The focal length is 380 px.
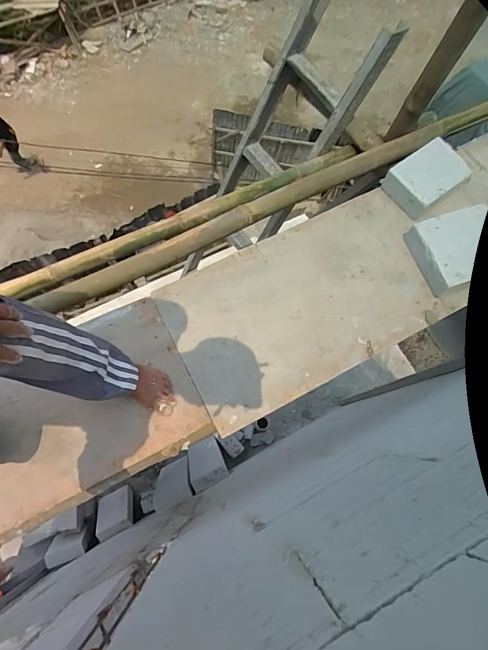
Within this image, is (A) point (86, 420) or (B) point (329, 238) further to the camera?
(B) point (329, 238)

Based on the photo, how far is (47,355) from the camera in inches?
23.90

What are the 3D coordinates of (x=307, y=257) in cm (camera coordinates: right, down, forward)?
(17.7, -18.9, 106.5)

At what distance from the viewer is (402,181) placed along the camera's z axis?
3.424 feet

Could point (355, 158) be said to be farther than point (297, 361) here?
Yes

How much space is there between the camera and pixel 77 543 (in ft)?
7.74

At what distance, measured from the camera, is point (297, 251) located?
3.510ft

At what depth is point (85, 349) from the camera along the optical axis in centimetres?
72.2

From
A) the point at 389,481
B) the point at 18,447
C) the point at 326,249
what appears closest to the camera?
the point at 389,481

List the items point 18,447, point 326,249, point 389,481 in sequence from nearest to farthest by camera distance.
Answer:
1. point 389,481
2. point 18,447
3. point 326,249

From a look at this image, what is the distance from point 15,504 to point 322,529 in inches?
28.93

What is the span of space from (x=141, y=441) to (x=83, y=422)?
151 mm

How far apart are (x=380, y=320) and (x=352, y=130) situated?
679 millimetres

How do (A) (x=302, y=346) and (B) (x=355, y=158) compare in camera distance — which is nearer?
(A) (x=302, y=346)

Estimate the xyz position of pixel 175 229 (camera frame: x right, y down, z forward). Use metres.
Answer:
(-0.220, -0.307, 1.225)

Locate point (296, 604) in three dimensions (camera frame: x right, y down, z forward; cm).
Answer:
(4.8, 25.3, 34.6)

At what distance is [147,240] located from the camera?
4.023 feet

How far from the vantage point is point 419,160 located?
1.06 metres

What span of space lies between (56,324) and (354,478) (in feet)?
1.87

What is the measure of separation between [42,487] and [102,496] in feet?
6.23

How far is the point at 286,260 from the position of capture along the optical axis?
1.07 m

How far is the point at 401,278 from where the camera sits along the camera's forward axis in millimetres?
1050

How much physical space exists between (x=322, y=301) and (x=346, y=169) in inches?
16.97
